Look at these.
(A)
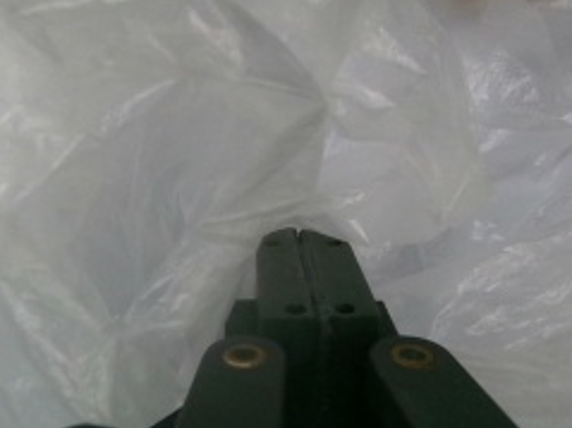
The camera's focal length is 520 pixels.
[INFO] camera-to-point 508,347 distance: 13 centimetres
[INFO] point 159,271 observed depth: 12 centimetres
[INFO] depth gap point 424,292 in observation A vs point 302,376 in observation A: 5 centimetres
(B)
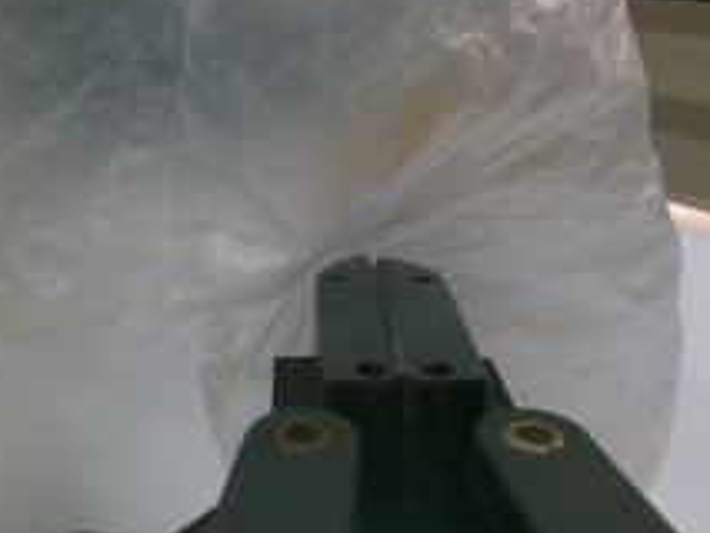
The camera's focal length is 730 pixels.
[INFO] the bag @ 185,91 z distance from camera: 14 centimetres
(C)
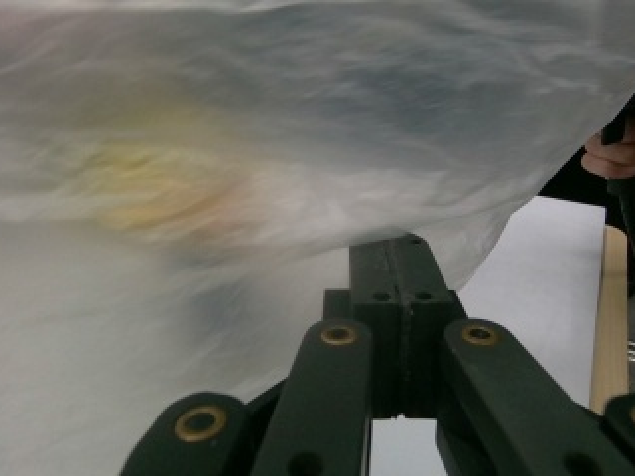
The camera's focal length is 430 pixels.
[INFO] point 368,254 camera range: 11 centimetres
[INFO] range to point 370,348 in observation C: 7 centimetres
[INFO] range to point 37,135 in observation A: 13 centimetres
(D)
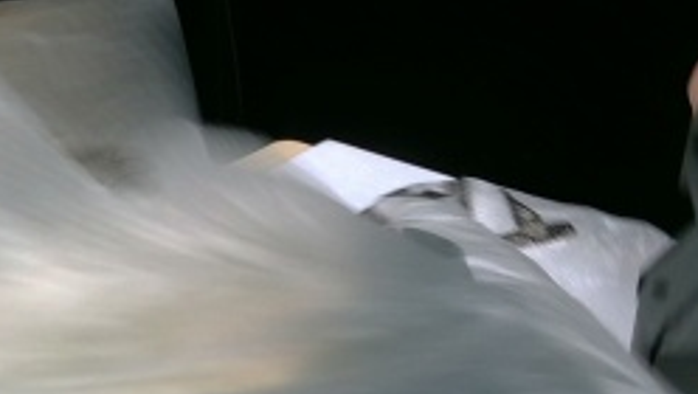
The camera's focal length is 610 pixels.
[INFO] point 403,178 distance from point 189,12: 95 centimetres
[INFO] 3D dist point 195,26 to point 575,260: 111 centimetres
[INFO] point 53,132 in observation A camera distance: 13 centimetres
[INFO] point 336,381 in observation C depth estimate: 6 centimetres
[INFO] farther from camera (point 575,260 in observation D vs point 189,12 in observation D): Point 189,12 in observation D
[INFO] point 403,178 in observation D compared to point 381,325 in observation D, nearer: Point 381,325 in observation D
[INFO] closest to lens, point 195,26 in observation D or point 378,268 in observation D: Point 378,268 in observation D
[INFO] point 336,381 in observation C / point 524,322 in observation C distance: 31 centimetres
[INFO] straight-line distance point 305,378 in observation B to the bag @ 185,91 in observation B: 7 centimetres
